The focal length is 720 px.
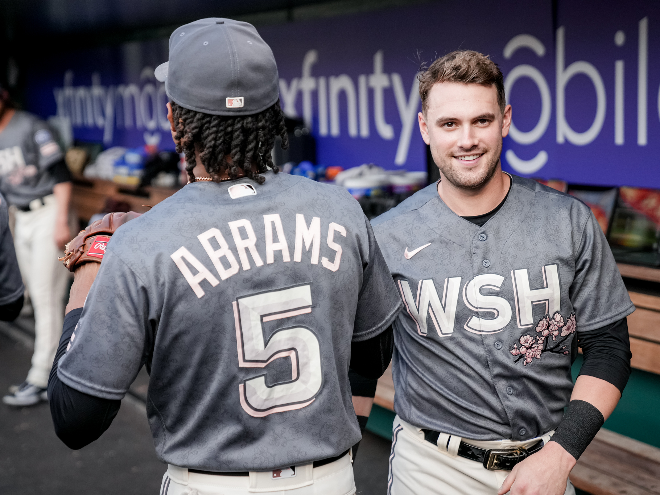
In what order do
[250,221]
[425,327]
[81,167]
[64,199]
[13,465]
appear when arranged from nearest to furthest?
[250,221] → [425,327] → [13,465] → [64,199] → [81,167]

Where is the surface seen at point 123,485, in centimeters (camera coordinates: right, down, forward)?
(-99, 114, 346)

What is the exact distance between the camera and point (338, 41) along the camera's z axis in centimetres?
482

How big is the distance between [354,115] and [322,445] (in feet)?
12.0

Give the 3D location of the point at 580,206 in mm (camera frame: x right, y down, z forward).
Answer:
(597, -98, 1711)

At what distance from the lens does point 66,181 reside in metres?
4.72

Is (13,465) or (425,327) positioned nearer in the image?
(425,327)

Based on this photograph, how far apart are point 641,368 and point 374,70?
251cm

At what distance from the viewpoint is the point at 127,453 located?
3.81 meters

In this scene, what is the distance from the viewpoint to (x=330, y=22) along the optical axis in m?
4.88

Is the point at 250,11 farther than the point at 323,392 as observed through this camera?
Yes

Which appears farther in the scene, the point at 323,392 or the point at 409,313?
the point at 409,313

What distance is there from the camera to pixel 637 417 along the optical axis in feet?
10.5

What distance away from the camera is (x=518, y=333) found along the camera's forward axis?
1660mm

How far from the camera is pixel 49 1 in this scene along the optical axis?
4.65m

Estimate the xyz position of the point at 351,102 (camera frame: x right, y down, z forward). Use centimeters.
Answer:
(15, -97, 479)

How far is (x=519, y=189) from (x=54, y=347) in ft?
12.0

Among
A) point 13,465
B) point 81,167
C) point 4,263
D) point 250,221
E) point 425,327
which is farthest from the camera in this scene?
point 81,167

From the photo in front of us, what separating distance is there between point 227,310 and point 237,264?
0.08 meters

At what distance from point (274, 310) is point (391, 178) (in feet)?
9.58

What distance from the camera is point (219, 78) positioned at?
49.9 inches

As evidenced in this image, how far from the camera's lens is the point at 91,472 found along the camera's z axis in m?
3.61

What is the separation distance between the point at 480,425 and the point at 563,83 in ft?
7.73
